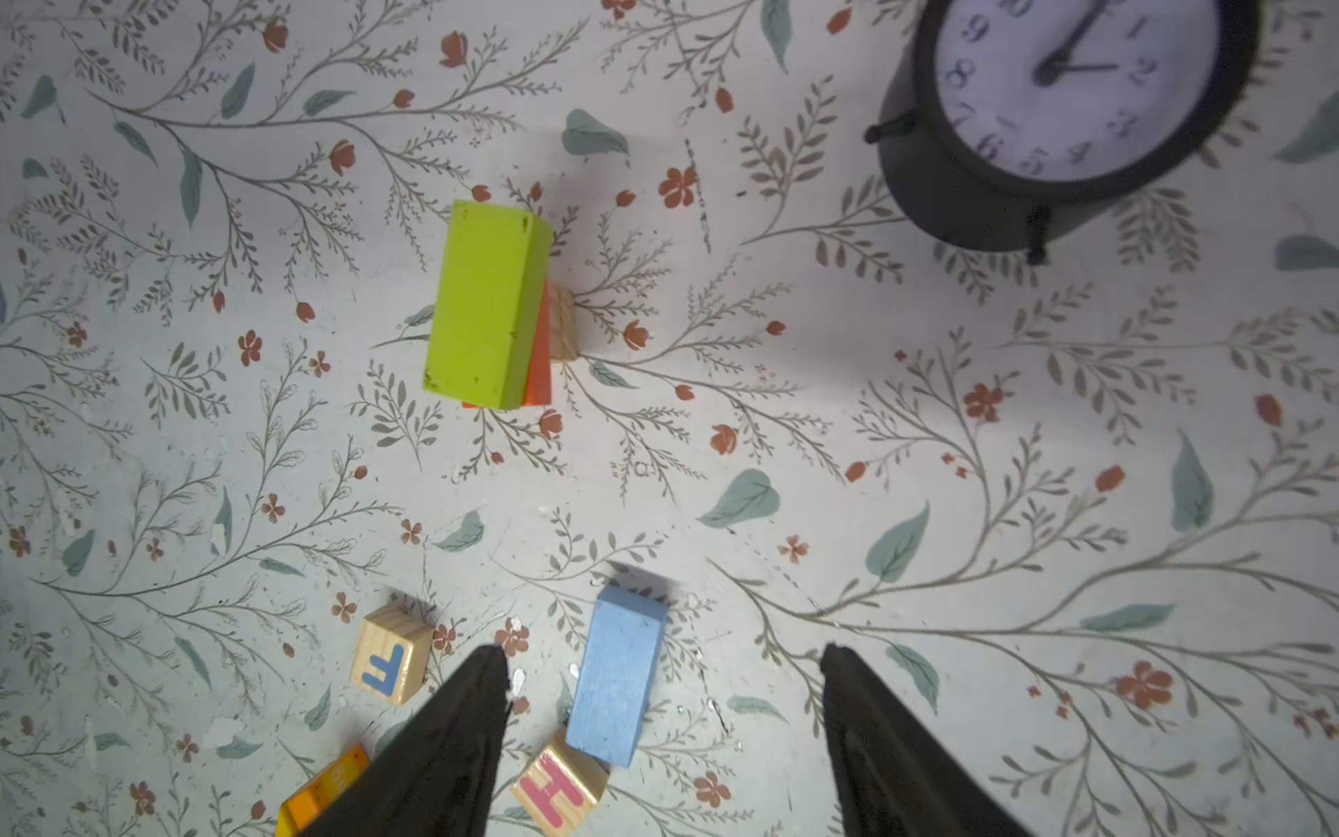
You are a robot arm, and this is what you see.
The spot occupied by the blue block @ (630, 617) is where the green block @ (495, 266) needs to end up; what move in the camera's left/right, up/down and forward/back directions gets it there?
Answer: right by 40mm, down by 121mm and forward by 39mm
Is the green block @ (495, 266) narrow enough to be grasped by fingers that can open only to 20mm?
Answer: no
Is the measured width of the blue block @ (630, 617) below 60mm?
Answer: yes
